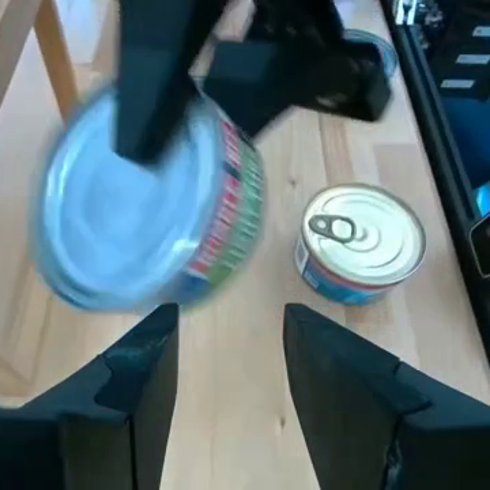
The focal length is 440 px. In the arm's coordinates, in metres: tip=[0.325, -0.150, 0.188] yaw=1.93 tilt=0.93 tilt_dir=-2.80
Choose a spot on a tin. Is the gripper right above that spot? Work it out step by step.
Tin: at (360, 247)
Spot straight below the gripper: (194, 452)
Offset right in the image: about 0.117 m
Offset up in the image: about 0.124 m
Image right, in the arm's axes = (cos(yaw), sin(yaw)) = (cos(1.93), sin(1.93)) = (-0.352, 0.936)
Image up, in the arm's axes = (-sin(yaw), cos(yaw)) = (-0.936, -0.352)
Move = offset right * image right + offset up * image up = 0.117 * (-0.352, 0.936) + 0.124 * (-0.936, -0.352) = (-0.157, 0.066) m
Goal = tip + move = (0.325, -0.150) + (-0.157, 0.066) = (0.168, -0.084) m
Length of the move = sqrt((-0.157)^2 + 0.066^2) = 0.170 m
Lined up (within 0.02 m)? 0.170 >= 0.02, so no
